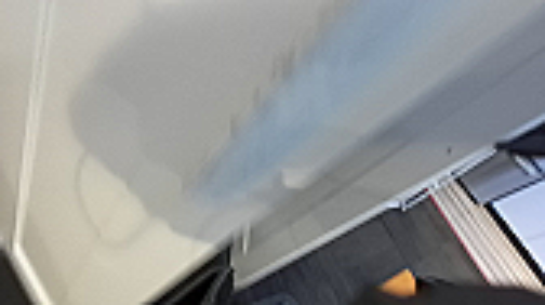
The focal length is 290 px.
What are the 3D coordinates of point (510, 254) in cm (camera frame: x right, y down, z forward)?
(233.0, 90.6, 277.5)

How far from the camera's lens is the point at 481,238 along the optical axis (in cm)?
263.4

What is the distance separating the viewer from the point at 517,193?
3003 millimetres

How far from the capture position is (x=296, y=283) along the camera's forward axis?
4.218ft

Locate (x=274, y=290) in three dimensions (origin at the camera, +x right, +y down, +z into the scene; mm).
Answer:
(23, 539, 1204)

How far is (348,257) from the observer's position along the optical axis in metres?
1.57

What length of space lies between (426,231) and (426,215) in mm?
198

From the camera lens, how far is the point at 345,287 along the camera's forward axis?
142.8 centimetres

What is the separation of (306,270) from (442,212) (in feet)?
5.88

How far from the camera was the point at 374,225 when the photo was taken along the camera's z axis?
1872 millimetres

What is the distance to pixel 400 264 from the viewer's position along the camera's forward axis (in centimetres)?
177.5

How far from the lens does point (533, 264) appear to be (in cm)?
288.3

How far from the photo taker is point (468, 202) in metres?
3.03

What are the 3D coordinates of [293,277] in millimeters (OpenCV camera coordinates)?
(112, 523, 1299)
